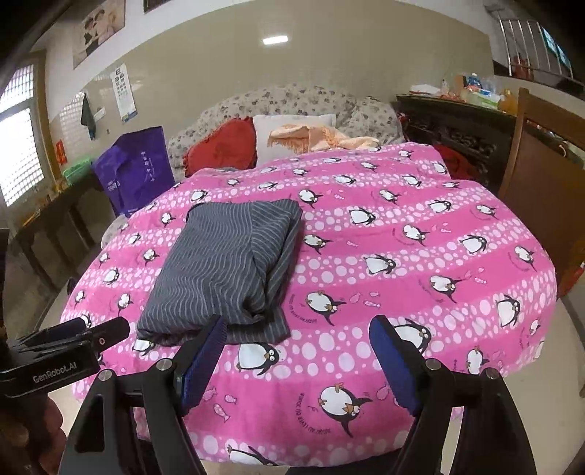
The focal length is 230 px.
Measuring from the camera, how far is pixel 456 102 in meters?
0.608

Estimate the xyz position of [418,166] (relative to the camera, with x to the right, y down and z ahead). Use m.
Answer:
(0.385, -0.287, 0.591)

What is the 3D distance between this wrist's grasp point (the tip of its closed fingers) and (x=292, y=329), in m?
0.152

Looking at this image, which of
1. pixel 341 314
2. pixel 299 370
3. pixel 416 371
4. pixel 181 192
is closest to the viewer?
pixel 416 371

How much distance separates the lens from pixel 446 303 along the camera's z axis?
0.873 feet

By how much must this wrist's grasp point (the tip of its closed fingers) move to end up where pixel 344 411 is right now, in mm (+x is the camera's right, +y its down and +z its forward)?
(47, 116, 54)

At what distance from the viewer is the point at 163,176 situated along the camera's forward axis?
78.9 cm

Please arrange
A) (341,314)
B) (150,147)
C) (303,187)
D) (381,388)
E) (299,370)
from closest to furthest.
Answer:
(381,388), (299,370), (341,314), (303,187), (150,147)

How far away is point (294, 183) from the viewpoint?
51.2 cm

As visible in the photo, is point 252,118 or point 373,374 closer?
point 373,374

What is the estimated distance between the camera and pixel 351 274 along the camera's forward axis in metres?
0.339

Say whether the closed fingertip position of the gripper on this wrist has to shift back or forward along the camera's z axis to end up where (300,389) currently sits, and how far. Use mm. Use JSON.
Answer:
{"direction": "forward", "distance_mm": 82}

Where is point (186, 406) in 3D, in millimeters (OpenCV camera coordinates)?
(-39, 53, 61)

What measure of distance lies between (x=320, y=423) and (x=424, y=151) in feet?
2.671

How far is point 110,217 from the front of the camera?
1693mm

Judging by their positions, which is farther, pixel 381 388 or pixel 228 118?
pixel 228 118

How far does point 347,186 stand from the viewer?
19.58 inches

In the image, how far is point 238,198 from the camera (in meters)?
0.525

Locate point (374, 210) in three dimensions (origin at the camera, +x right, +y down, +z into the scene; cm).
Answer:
(16.5, -10.0, 44.6)

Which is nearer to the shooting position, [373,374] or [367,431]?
[367,431]

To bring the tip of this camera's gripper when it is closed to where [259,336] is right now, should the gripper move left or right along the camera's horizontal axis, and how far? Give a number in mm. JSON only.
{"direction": "left", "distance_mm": 44}

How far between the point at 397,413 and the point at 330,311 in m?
0.158

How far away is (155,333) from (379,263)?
1.153 feet

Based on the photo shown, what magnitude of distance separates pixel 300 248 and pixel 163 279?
0.236 m

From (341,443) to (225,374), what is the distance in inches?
5.94

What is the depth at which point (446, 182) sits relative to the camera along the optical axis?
47.5 centimetres

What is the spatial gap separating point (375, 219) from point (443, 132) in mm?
858
